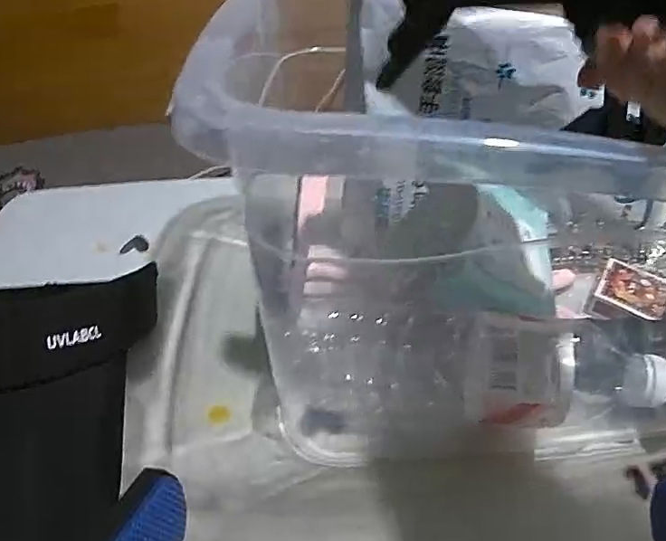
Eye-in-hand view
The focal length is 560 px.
(1) Which has the larger depth value, the surface at (519, 265) or the surface at (46, 24)?
Solution: the surface at (46, 24)
(2) So how far is the surface at (309, 51) from the surface at (156, 62) (millimetres)?
Solution: around 761 mm
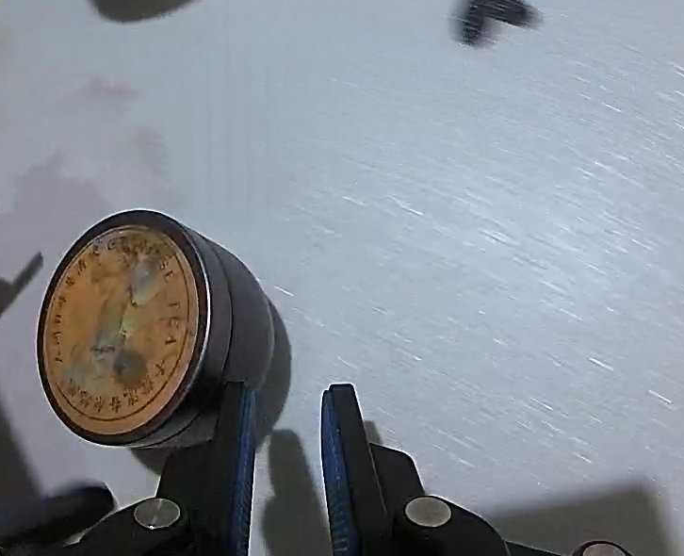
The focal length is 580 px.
(3) Which has the larger depth value, the surface at (514, 194) or the surface at (145, 332)?
Solution: the surface at (514, 194)
(4) So how far is the surface at (611, 148) from the surface at (514, 194) (millimetres)?
Solution: around 32 mm
